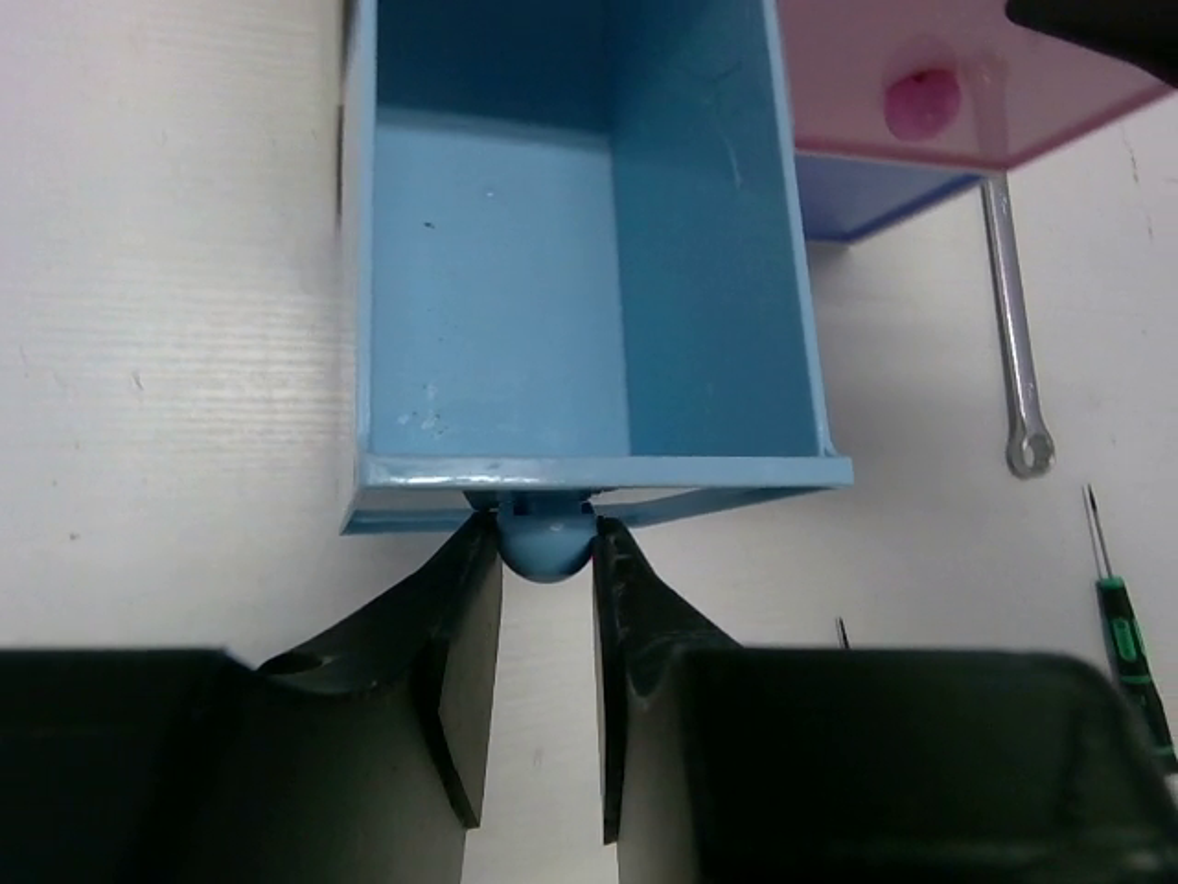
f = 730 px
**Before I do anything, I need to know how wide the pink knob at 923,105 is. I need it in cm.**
The pink knob at 923,105: about 1.9 cm.

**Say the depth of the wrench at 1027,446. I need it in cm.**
The camera is 36.0 cm from the wrench at 1027,446.

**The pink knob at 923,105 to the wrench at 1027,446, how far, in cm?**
About 23.1 cm, straight-line.

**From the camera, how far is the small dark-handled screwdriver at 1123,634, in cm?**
The depth is 36.1 cm.

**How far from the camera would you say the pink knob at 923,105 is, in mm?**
195 mm, roughly.

